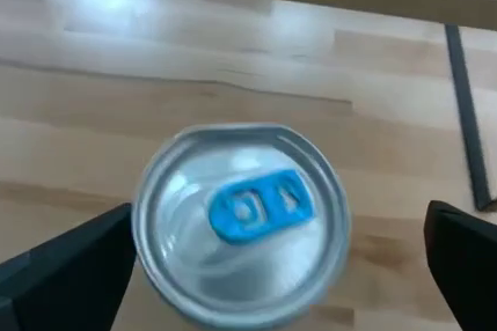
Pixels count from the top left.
Question: Euclidean distance, fingertips → the can lid at pixel x=242, y=212? Use a full sentence.
Answer: The gap between the jaw tips and the can lid at pixel x=242, y=212 is about 1.4 cm.

